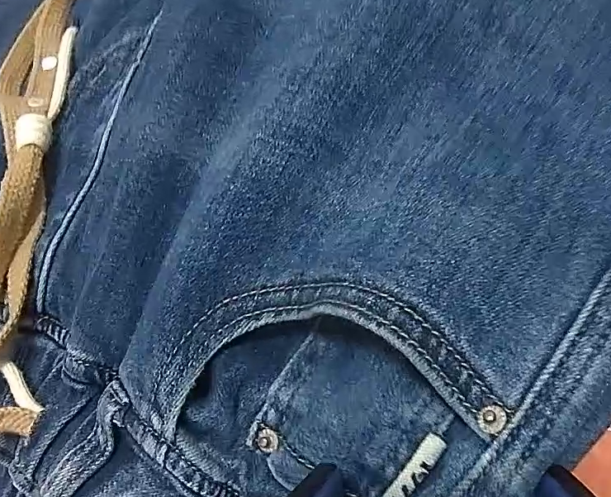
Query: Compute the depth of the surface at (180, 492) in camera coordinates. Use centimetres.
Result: About 17.6 centimetres.
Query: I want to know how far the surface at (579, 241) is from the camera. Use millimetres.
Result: Somewhere near 142 millimetres.
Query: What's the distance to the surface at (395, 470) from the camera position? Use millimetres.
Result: 145 millimetres, roughly.
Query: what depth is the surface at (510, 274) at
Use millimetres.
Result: Approximately 147 millimetres.
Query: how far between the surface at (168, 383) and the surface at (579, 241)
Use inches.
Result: Looks like 4.9 inches.
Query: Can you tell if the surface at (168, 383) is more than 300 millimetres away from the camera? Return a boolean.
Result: False
